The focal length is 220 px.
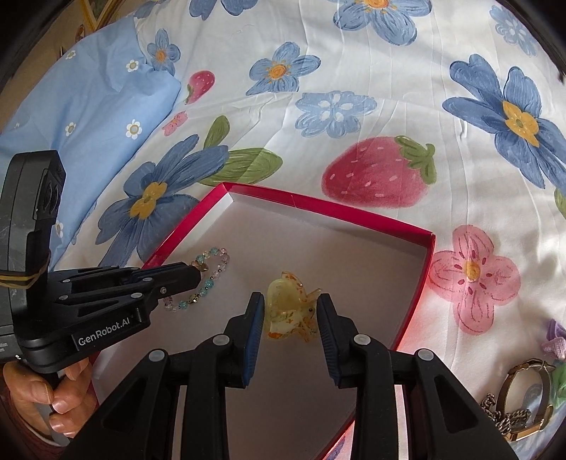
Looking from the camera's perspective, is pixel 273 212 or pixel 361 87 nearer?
pixel 273 212

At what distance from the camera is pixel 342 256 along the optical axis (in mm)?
152

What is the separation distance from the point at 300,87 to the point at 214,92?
0.220 metres

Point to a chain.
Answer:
[502,423]

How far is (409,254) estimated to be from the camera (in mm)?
132

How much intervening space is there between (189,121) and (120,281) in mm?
385

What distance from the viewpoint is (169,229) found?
23.2 cm

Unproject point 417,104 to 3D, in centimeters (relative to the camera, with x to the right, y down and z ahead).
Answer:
(17.4, -18.5, 20.9)

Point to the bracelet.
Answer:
(209, 280)

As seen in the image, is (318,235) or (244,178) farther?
(244,178)

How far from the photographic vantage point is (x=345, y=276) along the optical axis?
0.467ft

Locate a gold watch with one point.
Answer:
[527, 382]

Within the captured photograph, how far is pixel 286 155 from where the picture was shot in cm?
25.7

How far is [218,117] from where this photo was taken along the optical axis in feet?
1.093

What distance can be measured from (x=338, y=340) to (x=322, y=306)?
0.089 feet

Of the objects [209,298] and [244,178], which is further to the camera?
[244,178]

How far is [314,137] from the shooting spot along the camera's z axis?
256 millimetres

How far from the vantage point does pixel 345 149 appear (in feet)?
0.734

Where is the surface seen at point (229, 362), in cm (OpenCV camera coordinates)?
(-2.1, 4.4, 7.0)

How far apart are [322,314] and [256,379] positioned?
67mm
